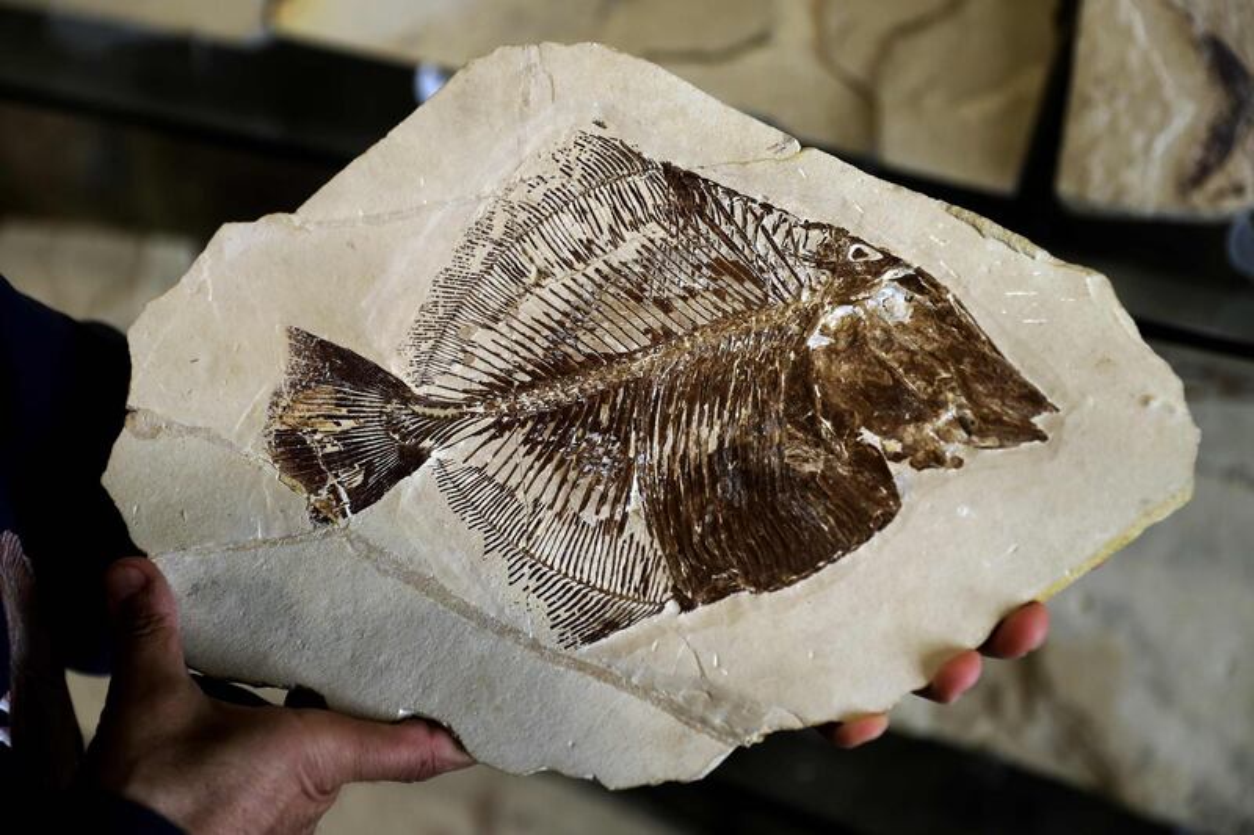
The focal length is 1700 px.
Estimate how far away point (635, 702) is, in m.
0.49
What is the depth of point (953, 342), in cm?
48.1
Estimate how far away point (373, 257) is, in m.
0.50
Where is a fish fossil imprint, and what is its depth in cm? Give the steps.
Location: (651, 390)
Opposite edges: (275, 409), (1021, 378)
Size in pixels = √((1021 − 275)² + (409 − 378)²) = 747 px
Actual size ≈ 21.5 cm
Distance from the camera = focal length × actual size ÷ size in pixels = 1700 × 21.5 ÷ 747 = 48.9 cm
